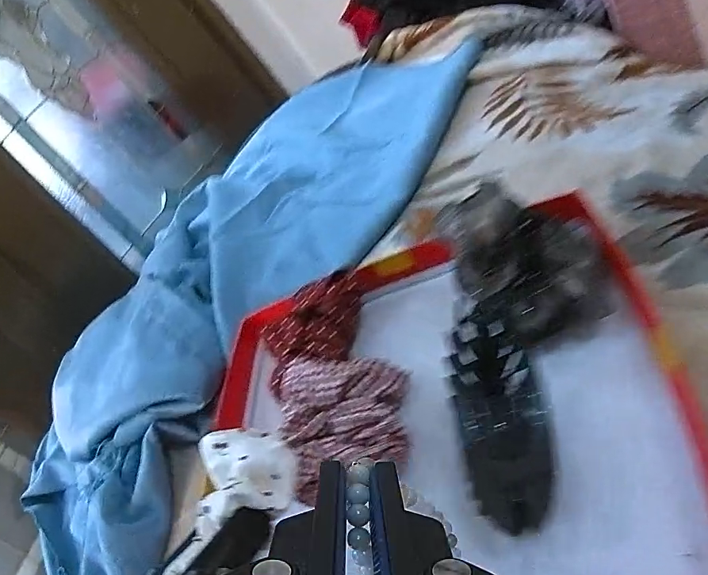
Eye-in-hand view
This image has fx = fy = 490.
> Which is closer to where the photo was taken from, the spot at pixel [584, 283] or the spot at pixel [563, 228]?
spot at pixel [584, 283]
> is the spot at pixel [265, 455] closer than 10in to the camera
Yes.
> In the actual world, the spot at pixel [584, 283] is how far from the spot at pixel [265, 455], in inches? Digits only.
7.0
